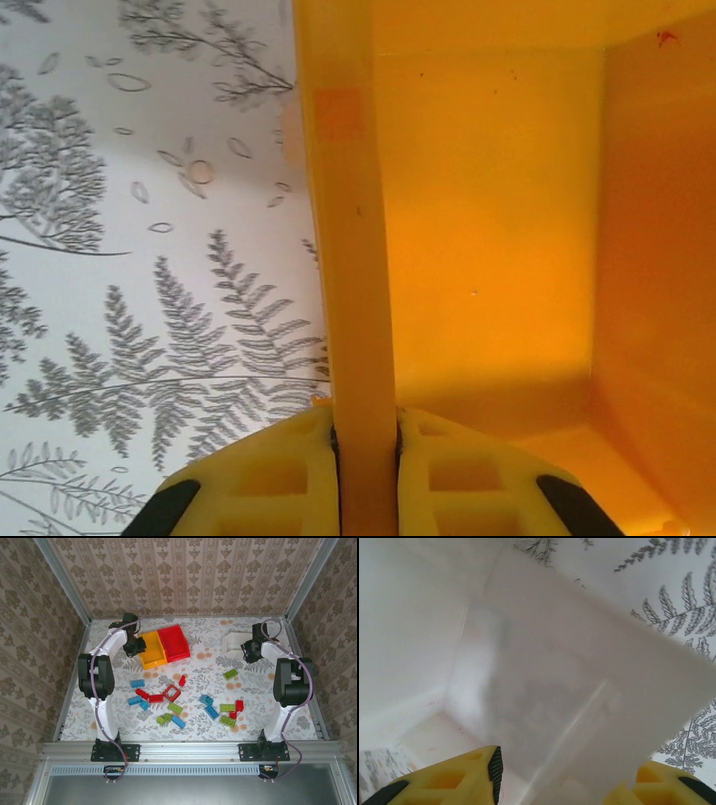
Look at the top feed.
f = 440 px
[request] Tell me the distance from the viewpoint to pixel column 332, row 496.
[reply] around 6 cm
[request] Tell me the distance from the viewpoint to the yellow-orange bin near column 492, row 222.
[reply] around 15 cm
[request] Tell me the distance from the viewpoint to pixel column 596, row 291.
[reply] around 17 cm
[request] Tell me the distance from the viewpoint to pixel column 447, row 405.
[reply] around 17 cm
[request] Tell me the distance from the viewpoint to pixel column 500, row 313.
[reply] around 16 cm
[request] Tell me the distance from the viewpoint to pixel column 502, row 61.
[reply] around 14 cm
